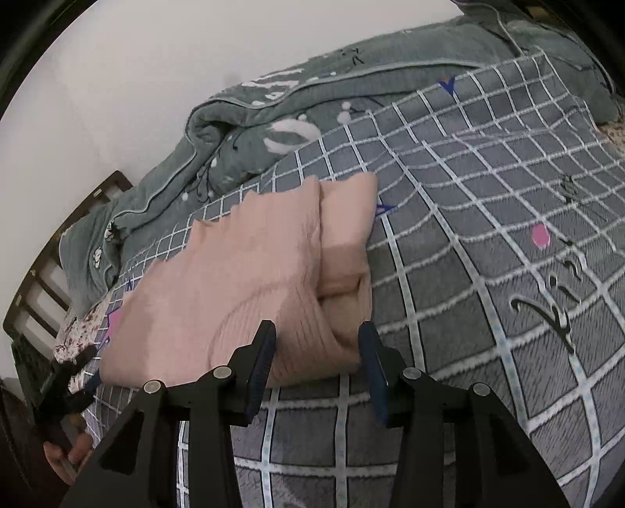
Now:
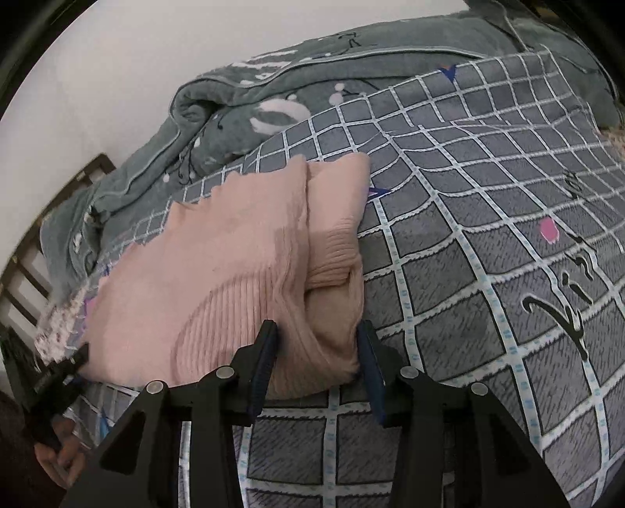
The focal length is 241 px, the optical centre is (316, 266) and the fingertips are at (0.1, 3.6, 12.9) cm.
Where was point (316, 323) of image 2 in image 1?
[331, 325]
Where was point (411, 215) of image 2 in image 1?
[415, 229]
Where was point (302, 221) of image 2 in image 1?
[315, 237]
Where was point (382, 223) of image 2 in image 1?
[388, 237]
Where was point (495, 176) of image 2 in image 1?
[493, 187]
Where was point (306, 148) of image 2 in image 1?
[319, 167]
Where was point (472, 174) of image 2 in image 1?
[471, 187]
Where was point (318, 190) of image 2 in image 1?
[331, 208]
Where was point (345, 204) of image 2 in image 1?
[355, 221]
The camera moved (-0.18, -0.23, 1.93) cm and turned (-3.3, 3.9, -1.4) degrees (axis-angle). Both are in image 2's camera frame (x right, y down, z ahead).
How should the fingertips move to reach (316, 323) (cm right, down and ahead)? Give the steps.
Match in image 1: (331, 325)
Lens distortion: too large to triangulate
Estimated depth ≈ 11.9 cm
Right of the camera = (x - centre x) · depth / focal length = (316 - 316) · 11.9 / 241 = 0.0 cm
Down from the camera = (y - centre y) · depth / focal length = (323 - 266) · 11.9 / 241 = 2.8 cm
From the fingertips = (right, down, depth) - fingertips = (0.0, 2.8, 11.9) - (0.1, 3.6, 12.9) = (-0.1, -0.8, -1.0) cm
Would closing now pinch that exact spot? yes
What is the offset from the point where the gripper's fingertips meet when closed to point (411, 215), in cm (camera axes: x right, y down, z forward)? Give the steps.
Match in image 1: (415, 229)
Lens distortion: small
Corrected for the turn = (415, 229) rotated by (3.3, -3.9, 1.4) degrees = (398, 218)
Shift in x = 398 - 411 = -13 px
Pixels from centre = 398 - 316 = 82 px
Depth = (focal length · move right - pixels from centre · move ahead) / shift = (241 · (-0.18) - 82 · 1.93) / (-13) = (-43.38 - 158.26) / (-13) = -201.64 / (-13) = 15.5 cm
Right of the camera ≈ 6.6 cm
Down from the camera ≈ -3.5 cm
From the fingertips = (right, down, depth) - fingertips = (6.6, -3.5, 15.5) - (0.1, 3.6, 12.9) = (6.5, -7.1, 2.6) cm
Would closing now pinch that exact spot? no
